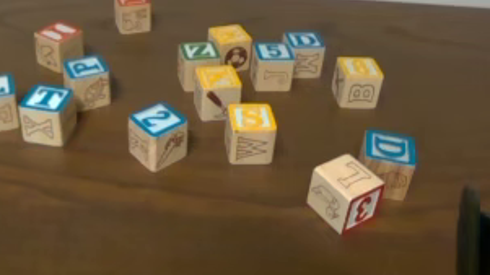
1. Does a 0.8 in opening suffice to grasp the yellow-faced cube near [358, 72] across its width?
No
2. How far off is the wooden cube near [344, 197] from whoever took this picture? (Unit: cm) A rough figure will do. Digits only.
30
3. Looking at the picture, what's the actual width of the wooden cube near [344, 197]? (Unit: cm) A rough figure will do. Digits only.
4
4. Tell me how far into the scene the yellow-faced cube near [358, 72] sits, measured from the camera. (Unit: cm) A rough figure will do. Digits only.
41
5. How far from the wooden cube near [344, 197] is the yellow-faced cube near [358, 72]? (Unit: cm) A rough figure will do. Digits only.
14
